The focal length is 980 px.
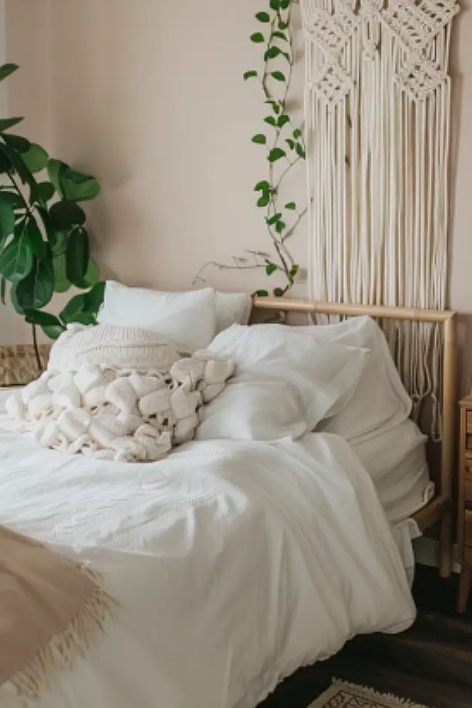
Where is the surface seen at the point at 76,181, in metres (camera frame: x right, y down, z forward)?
(-0.69, -0.74, 4.19)

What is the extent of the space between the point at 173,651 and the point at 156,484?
0.57m

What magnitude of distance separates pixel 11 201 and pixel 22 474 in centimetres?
167

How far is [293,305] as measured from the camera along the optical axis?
11.9ft

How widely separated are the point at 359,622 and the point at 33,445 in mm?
1083

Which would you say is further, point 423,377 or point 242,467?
point 423,377

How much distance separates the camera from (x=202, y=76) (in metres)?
3.90

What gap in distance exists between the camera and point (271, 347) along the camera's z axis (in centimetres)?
322

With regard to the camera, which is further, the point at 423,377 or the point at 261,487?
the point at 423,377

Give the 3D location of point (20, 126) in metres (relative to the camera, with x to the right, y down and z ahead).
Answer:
(-1.03, -1.09, 4.63)

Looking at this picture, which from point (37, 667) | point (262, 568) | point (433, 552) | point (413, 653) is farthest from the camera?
point (433, 552)

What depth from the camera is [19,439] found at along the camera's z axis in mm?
3057

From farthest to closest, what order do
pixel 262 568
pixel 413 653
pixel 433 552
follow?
1. pixel 433 552
2. pixel 413 653
3. pixel 262 568

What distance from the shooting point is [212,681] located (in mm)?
2136

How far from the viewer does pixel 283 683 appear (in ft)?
9.09

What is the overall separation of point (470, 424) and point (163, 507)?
113 cm

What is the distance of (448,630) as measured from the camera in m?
3.08

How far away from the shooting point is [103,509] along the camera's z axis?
237cm

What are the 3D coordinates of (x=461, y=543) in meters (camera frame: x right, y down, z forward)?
(0.70, 0.59, 3.12)

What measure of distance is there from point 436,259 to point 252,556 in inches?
56.7

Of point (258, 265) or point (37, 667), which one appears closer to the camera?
point (37, 667)

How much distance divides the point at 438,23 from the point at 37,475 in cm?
195

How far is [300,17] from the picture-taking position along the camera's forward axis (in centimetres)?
357
